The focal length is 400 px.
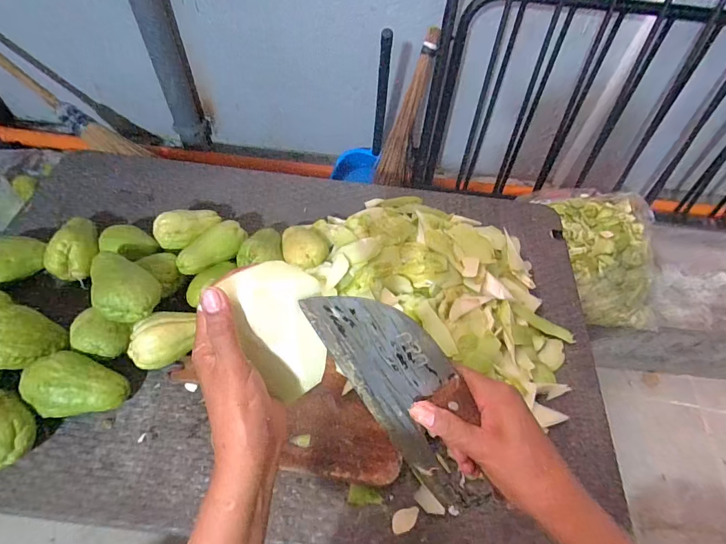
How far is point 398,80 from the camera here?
129.2cm

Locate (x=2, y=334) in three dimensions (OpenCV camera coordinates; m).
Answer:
(-0.521, 0.090, 0.582)

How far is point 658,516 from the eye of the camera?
1.261 meters

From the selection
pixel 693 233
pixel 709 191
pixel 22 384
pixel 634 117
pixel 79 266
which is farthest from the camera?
pixel 709 191

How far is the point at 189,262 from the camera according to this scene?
0.713m

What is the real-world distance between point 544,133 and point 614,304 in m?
0.628

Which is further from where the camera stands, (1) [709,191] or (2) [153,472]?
(1) [709,191]

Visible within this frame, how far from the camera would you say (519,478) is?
265 mm

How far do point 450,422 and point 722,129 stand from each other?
5.112 ft

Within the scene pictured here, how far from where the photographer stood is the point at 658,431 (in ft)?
4.524

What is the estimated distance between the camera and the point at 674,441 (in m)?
1.362

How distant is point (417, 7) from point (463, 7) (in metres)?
0.129

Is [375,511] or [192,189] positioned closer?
[375,511]

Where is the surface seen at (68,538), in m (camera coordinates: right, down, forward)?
(-0.813, 0.736, 1.111)

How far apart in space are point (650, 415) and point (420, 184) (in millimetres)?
1130

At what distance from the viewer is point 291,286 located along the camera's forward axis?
0.989 ft

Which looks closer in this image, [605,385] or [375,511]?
[375,511]

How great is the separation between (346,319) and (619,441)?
4.885 feet

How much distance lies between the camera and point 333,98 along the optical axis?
1.419 meters

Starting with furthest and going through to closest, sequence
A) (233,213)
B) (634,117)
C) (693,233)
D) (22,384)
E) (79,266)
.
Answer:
(693,233), (634,117), (233,213), (79,266), (22,384)

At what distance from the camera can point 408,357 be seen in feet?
0.982

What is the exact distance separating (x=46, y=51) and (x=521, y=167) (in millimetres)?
1728

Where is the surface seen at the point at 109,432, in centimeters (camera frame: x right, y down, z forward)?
(-39.7, 25.2, 63.1)
